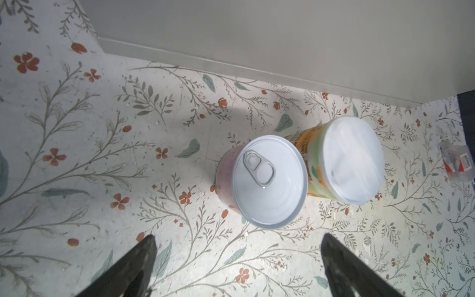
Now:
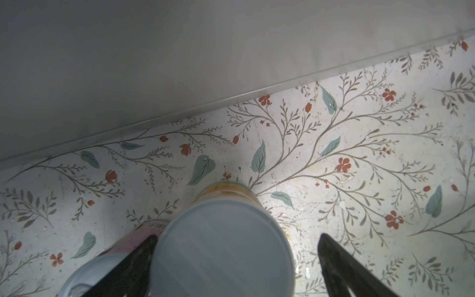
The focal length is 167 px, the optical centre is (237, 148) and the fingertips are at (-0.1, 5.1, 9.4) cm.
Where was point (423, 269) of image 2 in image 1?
[388, 228]
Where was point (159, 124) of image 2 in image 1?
[263, 81]
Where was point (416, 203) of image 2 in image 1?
[387, 188]
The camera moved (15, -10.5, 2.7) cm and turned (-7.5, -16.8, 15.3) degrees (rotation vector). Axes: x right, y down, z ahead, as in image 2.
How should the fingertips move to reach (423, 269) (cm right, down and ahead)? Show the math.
In image 1: (388, 228)
Lens distortion: small
Without the rotation = (388, 228) rotated by (7.5, 16.8, -15.3) degrees = (524, 165)
Disparity in y = 165 − 269 = -104 px
Pixels from centre = 165 − 148 = 17 px
Depth = (focal length × move down − pixels from centre × move ahead) / disparity = (167 × (-10.5) − 17 × 2.7) / (-104) = (-1753.5 − 45.9) / (-104) = -1799.4 / (-104) = 17.3 cm
Right of the camera ≈ 19.3 cm
Down from the camera ≈ 11.8 cm
Offset = (right, down, depth) − fingertips = (19.3, 11.8, 17.3) − (-0.1, 5.1, 9.4) = (19.4, 6.7, 7.9) cm
Between the fingers? no
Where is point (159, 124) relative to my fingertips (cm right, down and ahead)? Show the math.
In image 1: (263, 81)
Lens distortion: small
Without the rotation = (263, 81) rotated by (7.5, 16.8, -15.3) degrees = (295, 35)
Disparity in x = 295 − 159 = 136 px
Pixels from centre = 295 − 237 = 58 px
Depth = (focal length × move right − pixels from centre × move ahead) / disparity = (167 × 15 − 58 × 2.7) / 136 = (2505 − 156.6) / 136 = 2348.4 / 136 = 17.3 cm
Right of the camera ≈ -8.0 cm
Down from the camera ≈ -2.3 cm
Offset = (right, down, depth) − fingertips = (-8.0, -2.3, 17.3) − (-0.1, 5.1, 9.4) = (-7.9, -7.4, 7.9) cm
Between the fingers? no
